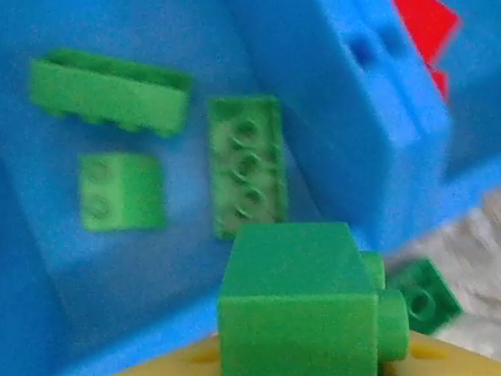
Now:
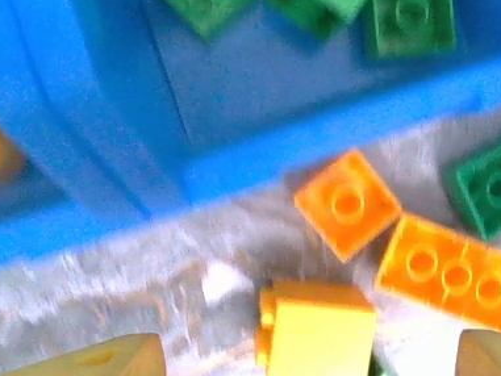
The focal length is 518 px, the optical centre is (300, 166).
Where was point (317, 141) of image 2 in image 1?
[170, 338]
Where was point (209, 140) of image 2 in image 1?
[93, 334]
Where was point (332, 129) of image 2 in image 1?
[182, 325]
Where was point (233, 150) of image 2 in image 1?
[93, 358]
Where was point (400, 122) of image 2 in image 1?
hidden
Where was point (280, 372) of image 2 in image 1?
out of view
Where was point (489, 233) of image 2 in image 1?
out of view
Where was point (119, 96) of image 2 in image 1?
out of view
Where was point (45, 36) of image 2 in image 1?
out of view
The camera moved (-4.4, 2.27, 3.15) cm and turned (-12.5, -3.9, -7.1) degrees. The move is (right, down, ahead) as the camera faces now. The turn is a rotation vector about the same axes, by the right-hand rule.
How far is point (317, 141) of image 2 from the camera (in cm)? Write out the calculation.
In image 1: (170, 338)
Lens distortion: small
Corrected for the turn = (170, 338) rotated by (12.5, 3.9, 7.1) degrees = (199, 204)
Parallax in x = 199 - 317 = -118 px
Pixels from centre = 199 - 300 = -101 px
Depth = (focal length · move right - pixels from centre · move ahead) / parallax = (518 · (-4.4) - (-101) · 3.15) / (-118) = (-2279.2 - (-318.15)) / (-118) = -1961.05 / (-118) = 16.6 cm
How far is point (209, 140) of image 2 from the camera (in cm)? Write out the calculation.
In image 1: (93, 334)
Lens distortion: small
Corrected for the turn = (93, 334) rotated by (12.5, 3.9, 7.1) degrees = (129, 191)
Parallax in x = 129 - 209 = -80 px
Pixels from centre = 129 - 300 = -171 px
Depth = (focal length · move right - pixels from centre · move ahead) / parallax = (518 · (-4.4) - (-171) · 3.15) / (-80) = (-2279.2 - (-538.65)) / (-80) = -1740.55 / (-80) = 21.8 cm
